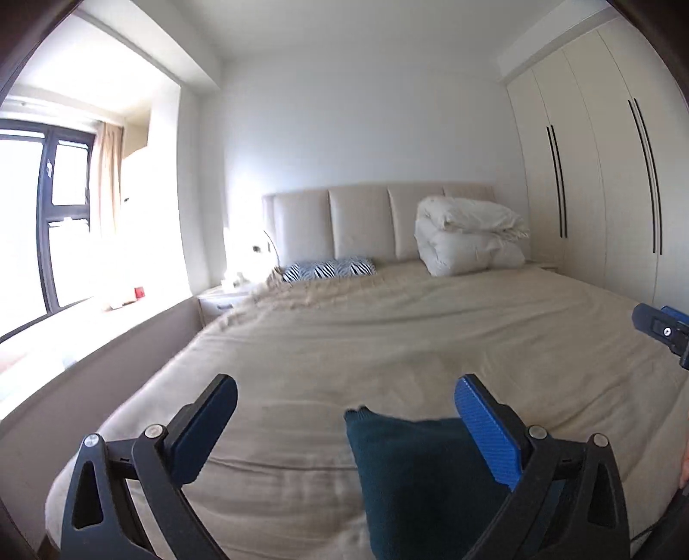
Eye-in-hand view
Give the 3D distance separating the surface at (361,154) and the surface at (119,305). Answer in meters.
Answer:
2.26
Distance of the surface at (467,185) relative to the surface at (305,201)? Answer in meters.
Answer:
1.33
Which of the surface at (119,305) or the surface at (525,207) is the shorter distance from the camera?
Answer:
surface at (119,305)
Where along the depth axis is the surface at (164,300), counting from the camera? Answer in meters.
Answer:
1.52
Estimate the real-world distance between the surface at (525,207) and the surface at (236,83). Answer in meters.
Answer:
2.90
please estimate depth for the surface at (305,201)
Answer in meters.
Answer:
1.82
